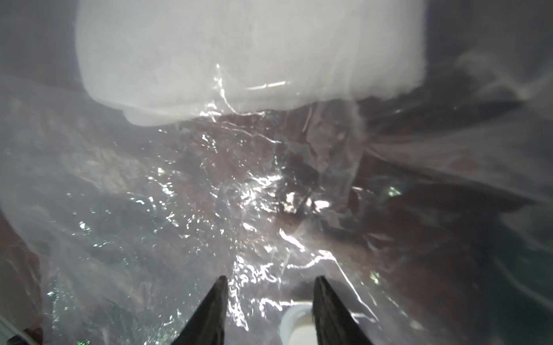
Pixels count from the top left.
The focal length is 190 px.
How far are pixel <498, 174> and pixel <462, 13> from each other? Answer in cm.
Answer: 6.7 cm.
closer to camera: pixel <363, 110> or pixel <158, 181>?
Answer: Pixel <363, 110>.
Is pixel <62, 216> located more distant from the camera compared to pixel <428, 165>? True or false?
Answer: True.
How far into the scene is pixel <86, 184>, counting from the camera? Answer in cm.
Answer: 18.7 cm.
